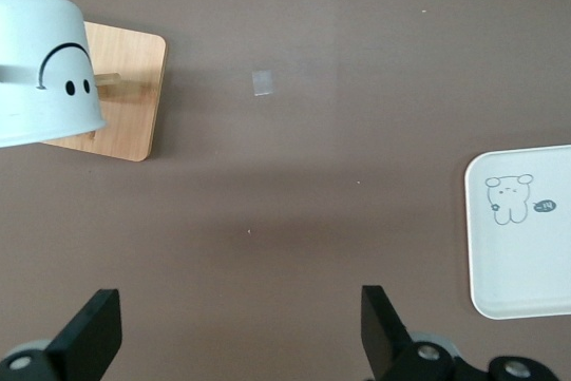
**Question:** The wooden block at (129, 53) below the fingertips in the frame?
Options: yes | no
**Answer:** no

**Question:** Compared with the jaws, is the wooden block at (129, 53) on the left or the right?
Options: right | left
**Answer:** left

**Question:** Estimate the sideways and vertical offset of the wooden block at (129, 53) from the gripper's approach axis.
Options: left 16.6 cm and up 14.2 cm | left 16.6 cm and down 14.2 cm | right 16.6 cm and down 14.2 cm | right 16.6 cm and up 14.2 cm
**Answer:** left 16.6 cm and up 14.2 cm

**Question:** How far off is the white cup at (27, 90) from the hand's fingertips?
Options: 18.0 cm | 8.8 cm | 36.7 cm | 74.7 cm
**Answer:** 18.0 cm

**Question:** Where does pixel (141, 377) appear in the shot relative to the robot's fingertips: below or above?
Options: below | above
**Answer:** below

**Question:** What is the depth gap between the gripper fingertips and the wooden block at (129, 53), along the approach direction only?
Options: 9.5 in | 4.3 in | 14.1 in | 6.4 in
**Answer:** 14.1 in

